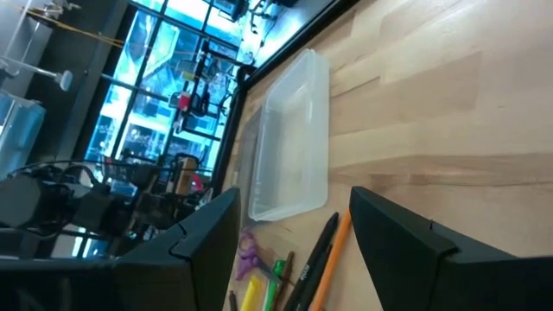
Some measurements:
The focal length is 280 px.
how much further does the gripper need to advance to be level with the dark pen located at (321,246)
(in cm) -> 13.4 cm.
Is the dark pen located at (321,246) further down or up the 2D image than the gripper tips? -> Down.
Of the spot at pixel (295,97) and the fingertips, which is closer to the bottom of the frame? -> The fingertips.
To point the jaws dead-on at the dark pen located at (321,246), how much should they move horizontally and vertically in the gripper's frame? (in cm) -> Right 3.5 cm; down 12.8 cm.
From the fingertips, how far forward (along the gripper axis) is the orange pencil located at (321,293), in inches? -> 3.8 in.
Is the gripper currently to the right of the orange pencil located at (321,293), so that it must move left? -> No.
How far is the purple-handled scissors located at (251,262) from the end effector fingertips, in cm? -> 35.2 cm.
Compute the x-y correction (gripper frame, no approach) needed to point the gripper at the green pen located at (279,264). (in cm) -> Left 0.6 cm; down 19.0 cm.
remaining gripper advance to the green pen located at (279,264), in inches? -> 7.0 in.
